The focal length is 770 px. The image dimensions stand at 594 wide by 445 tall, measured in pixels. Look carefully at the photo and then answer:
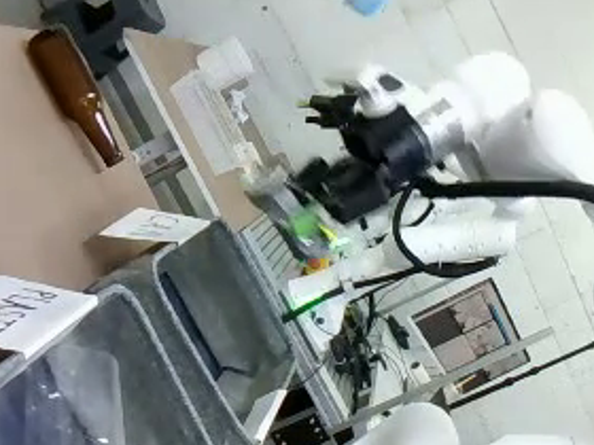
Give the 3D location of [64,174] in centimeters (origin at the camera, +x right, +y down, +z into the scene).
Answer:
(-27.0, -5.9, 87.1)

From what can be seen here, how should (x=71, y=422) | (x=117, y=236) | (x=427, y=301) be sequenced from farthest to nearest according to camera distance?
(x=427, y=301)
(x=117, y=236)
(x=71, y=422)

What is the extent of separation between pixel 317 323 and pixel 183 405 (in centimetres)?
140.6

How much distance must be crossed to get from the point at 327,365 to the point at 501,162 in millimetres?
1416

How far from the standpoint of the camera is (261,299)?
1.025 metres

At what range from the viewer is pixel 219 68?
8.237 ft

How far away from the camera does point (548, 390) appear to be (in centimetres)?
334.8

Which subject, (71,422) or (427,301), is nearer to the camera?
(71,422)

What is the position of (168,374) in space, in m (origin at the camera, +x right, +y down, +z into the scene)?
(-0.116, 0.136, 0.678)

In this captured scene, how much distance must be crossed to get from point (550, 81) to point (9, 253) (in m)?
3.144

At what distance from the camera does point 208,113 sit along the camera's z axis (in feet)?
7.394

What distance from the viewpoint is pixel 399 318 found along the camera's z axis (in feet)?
9.701

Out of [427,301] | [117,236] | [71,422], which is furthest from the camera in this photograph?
[427,301]

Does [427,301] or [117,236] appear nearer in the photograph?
[117,236]

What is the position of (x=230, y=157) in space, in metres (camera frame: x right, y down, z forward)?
(-0.195, -0.192, 2.254)

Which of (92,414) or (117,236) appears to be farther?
(117,236)

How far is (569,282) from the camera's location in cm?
330.3

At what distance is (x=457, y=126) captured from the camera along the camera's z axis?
844mm

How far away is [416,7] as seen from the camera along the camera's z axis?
3458mm

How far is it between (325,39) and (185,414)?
307.2 centimetres

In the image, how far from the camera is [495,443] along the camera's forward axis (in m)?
0.891

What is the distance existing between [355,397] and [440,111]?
1580 mm

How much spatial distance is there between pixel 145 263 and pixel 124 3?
297.2 cm
